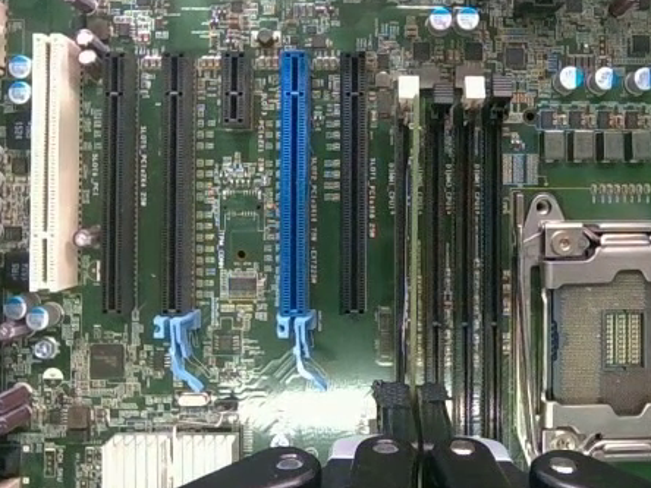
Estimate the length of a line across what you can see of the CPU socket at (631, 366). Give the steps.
Physical span ≈ 8.4 cm
Edge pixels: (631, 222), (631, 459)
Span in the image = 459 − 222 = 237 px
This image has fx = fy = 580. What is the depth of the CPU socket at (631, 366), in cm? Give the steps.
Depth = focal length × physical span / span in the image = 580 × 8.4 / 237 = 20.6 cm
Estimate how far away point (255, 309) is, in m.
0.205
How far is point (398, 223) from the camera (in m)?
0.205
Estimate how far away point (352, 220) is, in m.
0.204
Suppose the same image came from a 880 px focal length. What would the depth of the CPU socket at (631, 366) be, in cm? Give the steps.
Depth = focal length × physical span / span in the image = 880 × 8.4 / 237 = 31.2 cm
